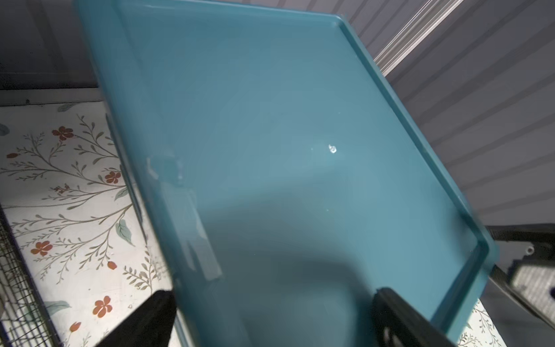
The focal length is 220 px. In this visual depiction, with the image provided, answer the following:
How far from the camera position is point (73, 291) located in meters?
0.21

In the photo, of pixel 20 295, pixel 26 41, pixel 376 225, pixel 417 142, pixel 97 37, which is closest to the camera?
pixel 97 37

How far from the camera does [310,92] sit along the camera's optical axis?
13.9 centimetres

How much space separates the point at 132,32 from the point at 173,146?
0.06 metres

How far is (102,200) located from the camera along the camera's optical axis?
25.1 cm

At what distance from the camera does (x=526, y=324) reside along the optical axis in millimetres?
475

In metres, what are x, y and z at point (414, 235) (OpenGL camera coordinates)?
(0.077, -0.033, -0.129)

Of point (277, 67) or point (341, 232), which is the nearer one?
point (341, 232)

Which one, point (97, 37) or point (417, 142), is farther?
point (417, 142)

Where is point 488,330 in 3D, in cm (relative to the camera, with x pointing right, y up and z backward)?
(40.3, -28.2, -43.9)

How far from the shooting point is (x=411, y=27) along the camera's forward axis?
0.53m

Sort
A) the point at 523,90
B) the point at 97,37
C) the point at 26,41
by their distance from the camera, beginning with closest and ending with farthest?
1. the point at 97,37
2. the point at 26,41
3. the point at 523,90

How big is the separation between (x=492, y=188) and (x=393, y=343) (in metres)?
0.56

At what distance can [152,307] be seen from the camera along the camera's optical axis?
3.03 inches

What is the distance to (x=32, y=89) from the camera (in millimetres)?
270

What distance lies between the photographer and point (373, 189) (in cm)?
12.9

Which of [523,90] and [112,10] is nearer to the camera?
[112,10]

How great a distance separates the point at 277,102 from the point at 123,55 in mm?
72

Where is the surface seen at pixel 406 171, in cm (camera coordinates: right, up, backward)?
(8.5, 0.1, -15.0)

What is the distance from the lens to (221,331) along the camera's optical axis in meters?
0.07

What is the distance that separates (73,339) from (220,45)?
0.27 meters

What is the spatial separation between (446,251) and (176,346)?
259 millimetres

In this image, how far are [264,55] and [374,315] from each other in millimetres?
138
